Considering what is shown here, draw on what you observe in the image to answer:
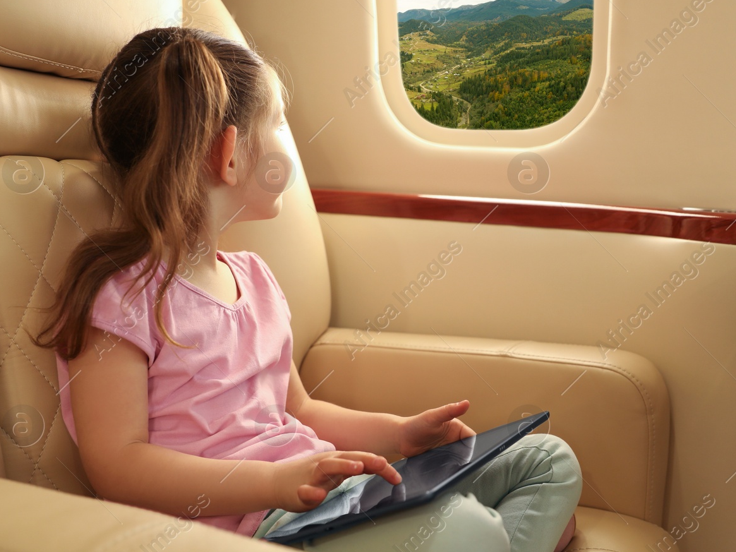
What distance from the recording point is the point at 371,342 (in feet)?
3.87

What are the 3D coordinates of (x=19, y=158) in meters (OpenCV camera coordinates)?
(-0.43, -0.14, 0.86)

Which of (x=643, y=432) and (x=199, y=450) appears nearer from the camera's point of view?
(x=199, y=450)

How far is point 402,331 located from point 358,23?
2.42 ft

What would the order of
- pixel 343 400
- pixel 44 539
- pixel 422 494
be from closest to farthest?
pixel 44 539 < pixel 422 494 < pixel 343 400

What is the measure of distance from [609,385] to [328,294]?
1.77 ft

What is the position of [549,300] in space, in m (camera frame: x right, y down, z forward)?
(0.32, 0.04, 1.17)

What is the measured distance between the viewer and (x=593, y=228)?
118cm

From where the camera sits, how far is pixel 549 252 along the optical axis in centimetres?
119

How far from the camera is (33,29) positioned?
0.85 meters

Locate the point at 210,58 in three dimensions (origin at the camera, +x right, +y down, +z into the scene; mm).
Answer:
(-209, -289, 916)

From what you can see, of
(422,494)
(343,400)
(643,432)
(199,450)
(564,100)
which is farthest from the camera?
(564,100)

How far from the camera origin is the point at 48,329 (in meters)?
0.80

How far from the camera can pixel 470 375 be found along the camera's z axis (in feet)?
3.55

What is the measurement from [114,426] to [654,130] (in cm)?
114

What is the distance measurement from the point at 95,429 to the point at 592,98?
1.16 m

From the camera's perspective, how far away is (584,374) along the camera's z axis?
3.33 feet

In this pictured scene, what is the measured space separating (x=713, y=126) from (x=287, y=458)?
1040mm

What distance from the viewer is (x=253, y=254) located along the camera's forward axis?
1109mm

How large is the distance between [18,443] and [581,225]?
922mm

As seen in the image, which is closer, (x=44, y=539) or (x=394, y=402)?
(x=44, y=539)

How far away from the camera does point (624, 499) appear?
100 centimetres

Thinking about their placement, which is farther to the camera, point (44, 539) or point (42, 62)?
point (42, 62)
